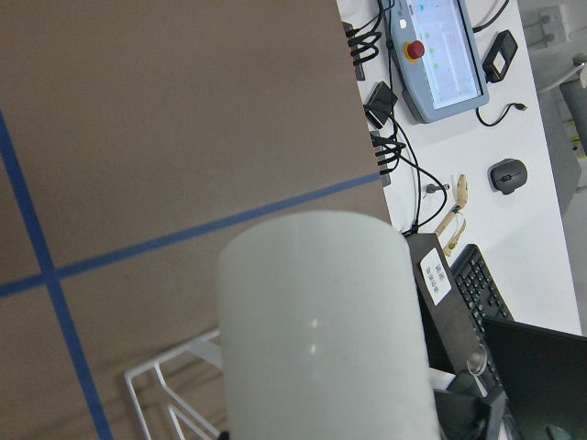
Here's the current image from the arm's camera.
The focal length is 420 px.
Which sits further from the lens, the spot at pixel (36,379) or the spot at pixel (161,175)?
the spot at pixel (161,175)
does the spot at pixel (235,225) exceed 30 centimetres in distance from the camera
True or false?
true
In this image, is the spot at pixel (5,206) over 60 centimetres away from the camera? True or false?
false
I need to know if the spot at pixel (65,282) is closer than 20 centimetres to the camera. True or false?
false
Measure the spot at pixel (5,206) to the spot at pixel (369,370), straight line. Roughly is fine. Write numbers in words.
thirty-four centimetres
Out of the spot at pixel (369,370) and the spot at pixel (239,88), which is closer in?
the spot at pixel (369,370)
